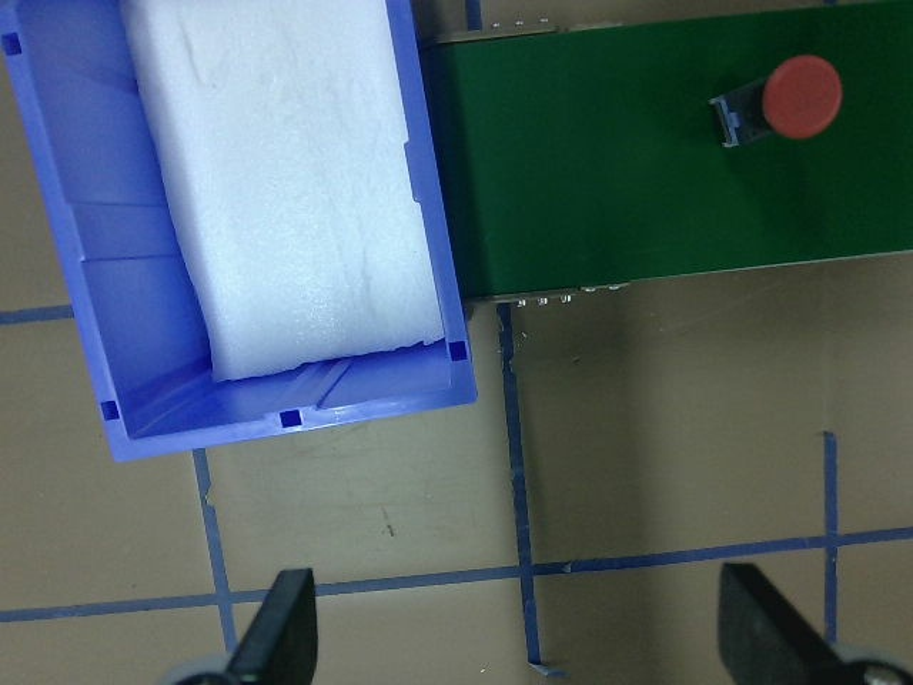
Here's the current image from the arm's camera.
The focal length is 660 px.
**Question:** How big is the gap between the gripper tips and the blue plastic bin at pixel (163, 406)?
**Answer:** approx 11.8 inches

